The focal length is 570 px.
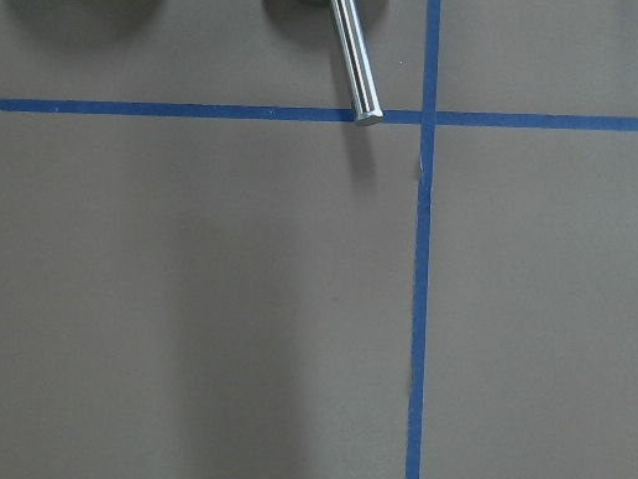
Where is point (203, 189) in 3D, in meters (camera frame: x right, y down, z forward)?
(-0.089, -0.038, 0.434)

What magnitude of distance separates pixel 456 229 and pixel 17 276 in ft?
1.110

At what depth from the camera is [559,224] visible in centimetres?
42.1

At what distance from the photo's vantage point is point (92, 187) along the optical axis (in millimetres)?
438

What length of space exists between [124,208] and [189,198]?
5.2cm

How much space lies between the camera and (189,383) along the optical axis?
1.419 ft

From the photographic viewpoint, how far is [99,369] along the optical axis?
436mm

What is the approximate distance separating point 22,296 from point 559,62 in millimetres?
444

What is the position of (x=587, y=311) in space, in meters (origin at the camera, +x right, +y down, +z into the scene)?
(0.193, 0.051, 0.420)

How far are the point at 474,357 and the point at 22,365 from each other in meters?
0.342

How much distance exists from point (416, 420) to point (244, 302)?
6.00 inches

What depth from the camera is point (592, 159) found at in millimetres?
421

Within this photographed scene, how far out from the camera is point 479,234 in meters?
0.424

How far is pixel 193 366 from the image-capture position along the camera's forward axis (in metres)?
0.432

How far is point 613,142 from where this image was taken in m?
0.420

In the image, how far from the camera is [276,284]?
430 mm

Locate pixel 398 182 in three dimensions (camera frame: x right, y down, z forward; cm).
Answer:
(5.9, -4.3, 42.7)

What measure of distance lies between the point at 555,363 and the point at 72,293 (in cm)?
36.4
